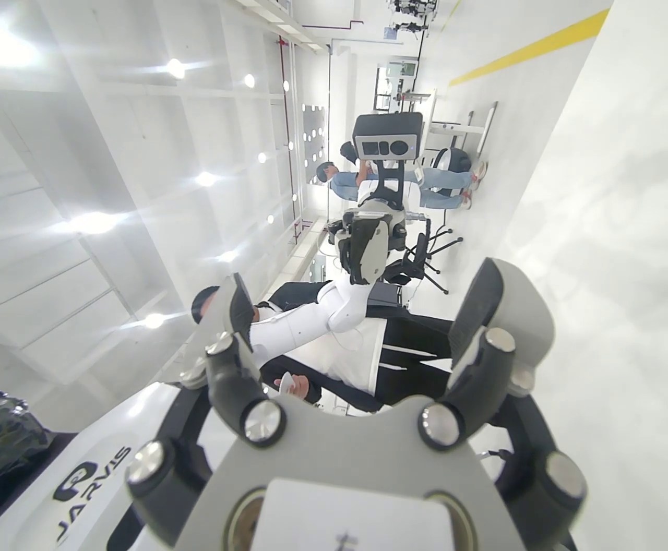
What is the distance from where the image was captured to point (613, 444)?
22.5 cm

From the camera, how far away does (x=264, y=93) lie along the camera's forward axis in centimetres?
462.5

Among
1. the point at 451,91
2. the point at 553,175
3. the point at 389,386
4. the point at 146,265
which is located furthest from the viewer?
the point at 451,91

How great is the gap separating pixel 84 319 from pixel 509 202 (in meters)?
4.502

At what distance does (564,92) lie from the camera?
136.4 cm

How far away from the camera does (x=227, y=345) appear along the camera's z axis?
7.7 cm

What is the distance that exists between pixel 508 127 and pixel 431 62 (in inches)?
185.84

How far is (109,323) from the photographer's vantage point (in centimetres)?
289.3

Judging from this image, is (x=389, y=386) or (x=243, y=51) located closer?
(x=389, y=386)

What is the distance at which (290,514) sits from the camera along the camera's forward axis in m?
0.044

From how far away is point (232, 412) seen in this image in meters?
0.062

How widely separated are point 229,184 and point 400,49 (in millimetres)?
5027

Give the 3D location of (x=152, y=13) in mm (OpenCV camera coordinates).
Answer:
(-2437, -2952, 2791)

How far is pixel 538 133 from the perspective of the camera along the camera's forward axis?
154.5cm

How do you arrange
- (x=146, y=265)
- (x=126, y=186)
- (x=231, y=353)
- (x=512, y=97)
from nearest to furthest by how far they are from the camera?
(x=231, y=353) < (x=512, y=97) < (x=126, y=186) < (x=146, y=265)

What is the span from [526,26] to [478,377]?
9.638ft

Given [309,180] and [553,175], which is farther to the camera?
[309,180]

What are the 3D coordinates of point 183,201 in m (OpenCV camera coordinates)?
(-2.521, -0.838, 3.443)

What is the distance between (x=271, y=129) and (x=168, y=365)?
473.9 centimetres

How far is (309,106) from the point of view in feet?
19.105

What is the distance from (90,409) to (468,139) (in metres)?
5.556

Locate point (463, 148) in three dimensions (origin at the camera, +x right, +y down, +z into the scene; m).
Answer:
(1.380, -1.368, 2.917)

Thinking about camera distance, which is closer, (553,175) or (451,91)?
(553,175)
